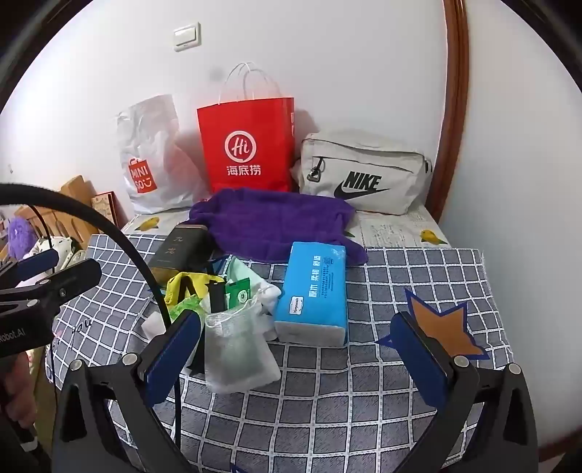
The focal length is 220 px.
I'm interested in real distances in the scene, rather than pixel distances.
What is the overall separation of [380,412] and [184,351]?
243mm

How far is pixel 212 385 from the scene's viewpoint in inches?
8.81

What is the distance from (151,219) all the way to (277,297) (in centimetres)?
50.0

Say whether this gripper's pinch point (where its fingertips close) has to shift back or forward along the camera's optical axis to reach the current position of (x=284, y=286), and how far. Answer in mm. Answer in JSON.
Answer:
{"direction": "forward", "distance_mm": 171}

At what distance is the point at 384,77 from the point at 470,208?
0.460 m

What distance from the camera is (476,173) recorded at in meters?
0.456

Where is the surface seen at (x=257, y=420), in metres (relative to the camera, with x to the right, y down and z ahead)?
(-0.045, 0.205, 0.201)

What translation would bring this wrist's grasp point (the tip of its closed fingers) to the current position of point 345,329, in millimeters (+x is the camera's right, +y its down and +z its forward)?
(58, 62, 121)

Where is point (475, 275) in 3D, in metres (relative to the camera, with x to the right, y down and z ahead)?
(0.376, 0.061, 0.353)

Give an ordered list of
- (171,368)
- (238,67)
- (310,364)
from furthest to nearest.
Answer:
(238,67), (310,364), (171,368)

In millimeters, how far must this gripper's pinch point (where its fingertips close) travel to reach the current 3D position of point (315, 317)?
139

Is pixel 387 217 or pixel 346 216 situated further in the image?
pixel 387 217

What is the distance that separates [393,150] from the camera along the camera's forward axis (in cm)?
49.6

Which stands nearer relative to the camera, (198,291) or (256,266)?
(198,291)

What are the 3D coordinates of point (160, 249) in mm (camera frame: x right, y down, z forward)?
(-245, 5, 352)

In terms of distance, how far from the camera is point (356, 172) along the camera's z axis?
0.511 meters

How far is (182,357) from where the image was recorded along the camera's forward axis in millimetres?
78

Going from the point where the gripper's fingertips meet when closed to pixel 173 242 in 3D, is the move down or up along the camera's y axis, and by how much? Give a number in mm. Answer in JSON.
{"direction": "up", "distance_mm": 43}

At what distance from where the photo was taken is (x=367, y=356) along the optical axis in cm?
25.9

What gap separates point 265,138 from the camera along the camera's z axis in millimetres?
489

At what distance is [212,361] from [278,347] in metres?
0.090

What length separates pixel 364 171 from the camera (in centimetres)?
50.9

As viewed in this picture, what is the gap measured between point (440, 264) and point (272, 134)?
468 millimetres

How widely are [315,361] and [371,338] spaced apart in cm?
8.6

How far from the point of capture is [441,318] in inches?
11.76

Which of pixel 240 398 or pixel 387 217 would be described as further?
pixel 387 217

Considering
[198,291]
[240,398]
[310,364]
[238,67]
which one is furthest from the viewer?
[238,67]
